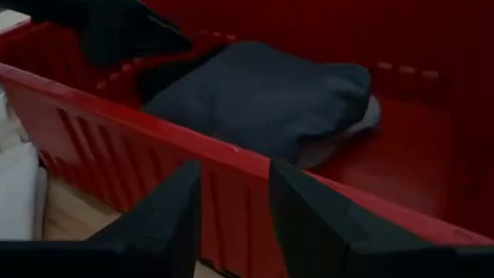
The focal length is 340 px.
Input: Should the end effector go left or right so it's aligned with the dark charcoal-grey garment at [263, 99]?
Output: Right.
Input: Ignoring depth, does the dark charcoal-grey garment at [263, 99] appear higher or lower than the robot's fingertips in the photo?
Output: Higher.
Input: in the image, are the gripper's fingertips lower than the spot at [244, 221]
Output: No.
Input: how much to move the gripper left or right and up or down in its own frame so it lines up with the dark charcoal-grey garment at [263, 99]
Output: 6.5 centimeters to the right, 8.0 centimeters down.
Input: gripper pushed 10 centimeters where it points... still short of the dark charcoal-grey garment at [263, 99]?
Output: Yes.
